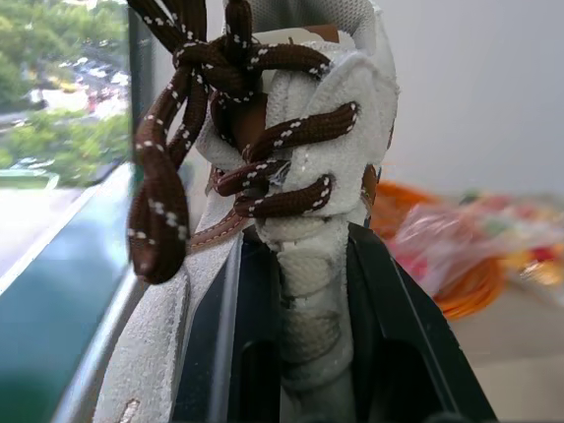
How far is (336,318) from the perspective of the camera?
71 mm

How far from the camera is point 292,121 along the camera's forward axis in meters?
0.074

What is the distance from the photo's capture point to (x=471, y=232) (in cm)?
40.7

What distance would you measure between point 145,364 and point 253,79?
0.066 meters

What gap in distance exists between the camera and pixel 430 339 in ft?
0.201

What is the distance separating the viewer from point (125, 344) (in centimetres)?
9.3

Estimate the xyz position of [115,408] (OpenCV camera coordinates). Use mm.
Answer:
(-37, 44, 84)

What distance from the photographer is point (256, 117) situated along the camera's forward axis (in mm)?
81

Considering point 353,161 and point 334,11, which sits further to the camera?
point 334,11

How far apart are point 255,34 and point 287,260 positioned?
0.054m

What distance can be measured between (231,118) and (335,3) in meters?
0.045

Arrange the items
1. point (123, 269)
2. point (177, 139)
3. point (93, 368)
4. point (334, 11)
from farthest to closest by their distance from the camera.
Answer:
point (123, 269) → point (93, 368) → point (334, 11) → point (177, 139)

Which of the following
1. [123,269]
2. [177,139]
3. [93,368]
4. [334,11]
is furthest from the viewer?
[123,269]

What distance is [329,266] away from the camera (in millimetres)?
74

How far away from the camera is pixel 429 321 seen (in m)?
0.064

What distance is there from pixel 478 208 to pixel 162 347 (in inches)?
21.90

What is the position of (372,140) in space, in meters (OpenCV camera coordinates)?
(0.018, -0.015, 0.080)

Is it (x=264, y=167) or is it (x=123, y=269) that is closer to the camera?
(x=264, y=167)

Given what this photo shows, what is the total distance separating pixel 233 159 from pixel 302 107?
0.063 feet

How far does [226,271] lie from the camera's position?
7.1 cm

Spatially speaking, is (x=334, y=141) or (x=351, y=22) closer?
(x=334, y=141)

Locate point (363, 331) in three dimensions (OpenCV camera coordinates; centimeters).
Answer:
(1.4, 2.0, 6.5)
